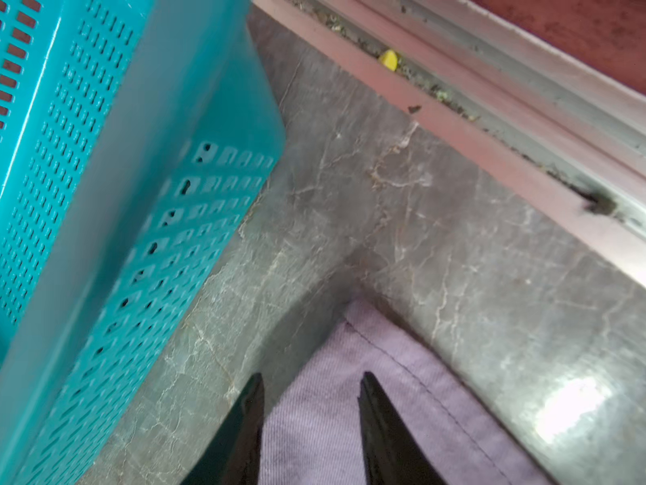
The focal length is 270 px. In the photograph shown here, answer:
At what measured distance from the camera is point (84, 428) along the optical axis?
124mm

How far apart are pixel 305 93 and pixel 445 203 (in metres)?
0.086

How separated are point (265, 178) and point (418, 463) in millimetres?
119

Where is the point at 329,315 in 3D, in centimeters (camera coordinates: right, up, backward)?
(0.3, -3.6, -14.4)

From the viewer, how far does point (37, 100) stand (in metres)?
0.191

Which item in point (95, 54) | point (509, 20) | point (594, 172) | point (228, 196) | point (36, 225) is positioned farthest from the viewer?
point (36, 225)

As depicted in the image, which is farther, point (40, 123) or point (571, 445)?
point (40, 123)

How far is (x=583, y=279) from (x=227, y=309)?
170 millimetres

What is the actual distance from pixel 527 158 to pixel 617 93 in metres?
0.061

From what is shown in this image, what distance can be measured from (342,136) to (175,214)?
8.9cm

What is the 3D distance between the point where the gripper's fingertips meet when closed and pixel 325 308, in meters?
0.052

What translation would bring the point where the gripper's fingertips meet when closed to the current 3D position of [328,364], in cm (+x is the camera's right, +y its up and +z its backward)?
(0.7, -0.5, -3.5)

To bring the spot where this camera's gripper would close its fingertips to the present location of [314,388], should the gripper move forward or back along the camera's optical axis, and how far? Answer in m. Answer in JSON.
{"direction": "forward", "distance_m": 0.036}

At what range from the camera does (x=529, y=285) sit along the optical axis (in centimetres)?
11.8

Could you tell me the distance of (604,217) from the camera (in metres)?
0.125

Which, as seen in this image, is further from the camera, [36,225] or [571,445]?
[36,225]

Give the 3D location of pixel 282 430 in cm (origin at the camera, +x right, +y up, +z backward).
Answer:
(-2.1, -8.7, -13.6)

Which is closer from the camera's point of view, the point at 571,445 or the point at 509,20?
the point at 571,445

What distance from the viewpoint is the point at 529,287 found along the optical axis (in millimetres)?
118

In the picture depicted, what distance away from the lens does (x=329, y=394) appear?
13.2 centimetres

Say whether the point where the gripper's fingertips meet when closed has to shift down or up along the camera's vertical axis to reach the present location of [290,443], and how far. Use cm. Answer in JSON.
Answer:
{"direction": "down", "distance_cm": 4.4}

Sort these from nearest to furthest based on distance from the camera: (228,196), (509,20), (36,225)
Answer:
1. (228,196)
2. (509,20)
3. (36,225)

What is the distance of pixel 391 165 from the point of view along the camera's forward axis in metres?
0.130

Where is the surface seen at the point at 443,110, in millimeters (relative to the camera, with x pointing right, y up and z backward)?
(60, 63, -140)

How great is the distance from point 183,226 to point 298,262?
2.78 inches

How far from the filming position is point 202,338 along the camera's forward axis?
16.9 cm

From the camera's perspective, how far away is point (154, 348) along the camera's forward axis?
0.494 feet
